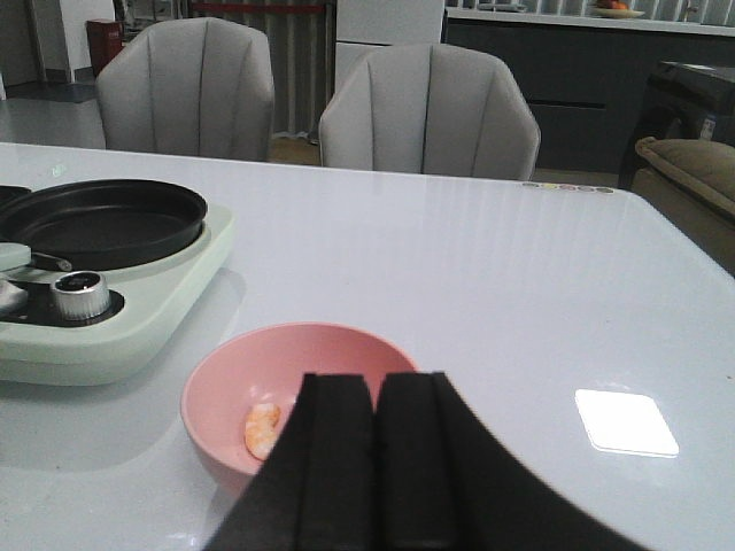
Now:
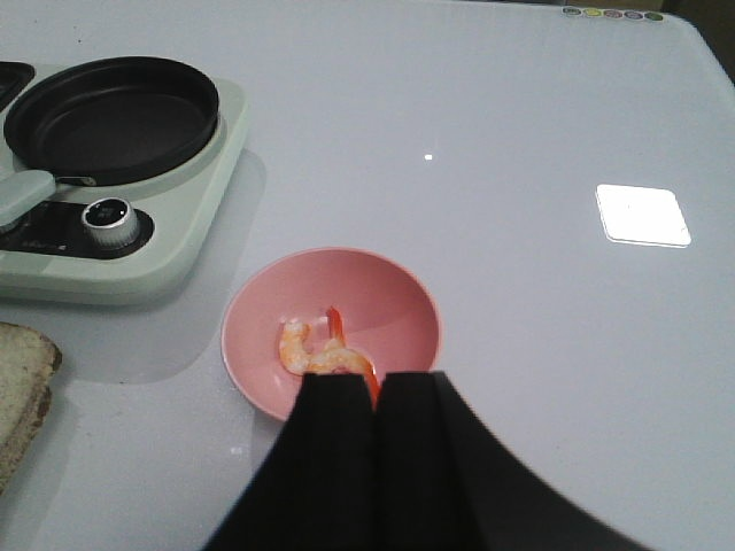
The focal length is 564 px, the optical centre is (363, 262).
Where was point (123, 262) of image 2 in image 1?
[85, 330]
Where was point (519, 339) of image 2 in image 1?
[511, 434]
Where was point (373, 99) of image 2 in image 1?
[354, 237]
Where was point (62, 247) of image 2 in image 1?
[23, 317]
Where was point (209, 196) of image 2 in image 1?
[186, 284]
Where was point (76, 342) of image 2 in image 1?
[14, 428]
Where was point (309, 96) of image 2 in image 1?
[293, 234]
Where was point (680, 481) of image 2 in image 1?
out of view
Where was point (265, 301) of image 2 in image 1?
[234, 373]
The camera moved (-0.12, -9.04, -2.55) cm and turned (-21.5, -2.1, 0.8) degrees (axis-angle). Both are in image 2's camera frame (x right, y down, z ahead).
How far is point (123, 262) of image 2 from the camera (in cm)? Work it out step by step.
In image 1: (85, 330)
Lens distortion: small
Without the rotation = (85, 330) rotated by (21.5, 2.1, -0.8) degrees = (103, 119)
Parallax in y = 119 − 262 = -143 px
Pixels from centre = 119 − 262 = -143 px
Depth = (focal length × move down − pixels from centre × move ahead) / parallax = (564 × (-9.04) − (-143) × (-2.55)) / (-143) = (-5098.56 − 364.65) / (-143) = -5463.21 / (-143) = 38.2 cm
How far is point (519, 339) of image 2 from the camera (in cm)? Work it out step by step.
In image 1: (511, 434)
Lens distortion: small
Without the rotation = (511, 434) rotated by (21.5, 2.1, -0.8) degrees = (528, 216)
Parallax in y = 216 − 339 = -123 px
Pixels from centre = 216 − 262 = -46 px
Depth = (focal length × move down − pixels from centre × move ahead) / parallax = (564 × (-9.04) − (-46) × (-2.55)) / (-123) = (-5098.56 − 117.3) / (-123) = -5215.86 / (-123) = 42.4 cm
